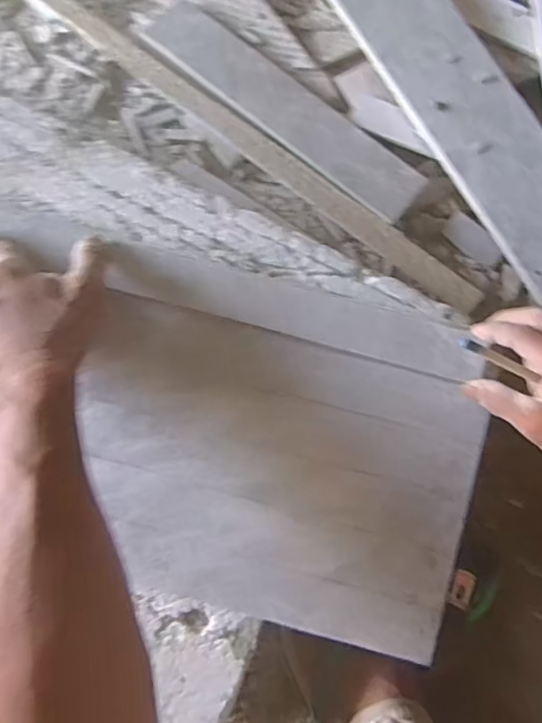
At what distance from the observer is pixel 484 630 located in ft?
1.748

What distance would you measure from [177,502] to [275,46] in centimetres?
47.8

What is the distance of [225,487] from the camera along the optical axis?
44.0 centimetres

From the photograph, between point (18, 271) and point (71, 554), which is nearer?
point (71, 554)

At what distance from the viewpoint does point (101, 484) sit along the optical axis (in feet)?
1.450

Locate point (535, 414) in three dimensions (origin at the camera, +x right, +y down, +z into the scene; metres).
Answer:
(0.191, 0.038, 0.371)

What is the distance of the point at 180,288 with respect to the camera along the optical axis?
1.428 ft

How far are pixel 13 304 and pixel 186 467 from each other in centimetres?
17.5

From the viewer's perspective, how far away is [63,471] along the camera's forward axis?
33.6 cm

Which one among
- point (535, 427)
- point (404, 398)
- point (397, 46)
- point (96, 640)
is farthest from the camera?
point (397, 46)

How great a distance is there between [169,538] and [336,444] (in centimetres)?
15.1

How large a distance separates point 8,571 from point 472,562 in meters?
0.417

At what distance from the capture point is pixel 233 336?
43.2 cm

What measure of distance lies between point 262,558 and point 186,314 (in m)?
0.203

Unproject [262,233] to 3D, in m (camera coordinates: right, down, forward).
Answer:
(-0.006, -0.112, 0.457)

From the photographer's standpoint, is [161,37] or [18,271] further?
[161,37]

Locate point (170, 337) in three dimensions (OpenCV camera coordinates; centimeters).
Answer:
(-7.8, -2.1, 43.4)

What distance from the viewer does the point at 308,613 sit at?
0.430 metres

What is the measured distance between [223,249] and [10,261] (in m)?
0.160

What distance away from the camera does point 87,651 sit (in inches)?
11.65

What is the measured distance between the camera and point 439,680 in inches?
20.86

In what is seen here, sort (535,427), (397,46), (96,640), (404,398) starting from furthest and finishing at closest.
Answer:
(397,46)
(404,398)
(535,427)
(96,640)
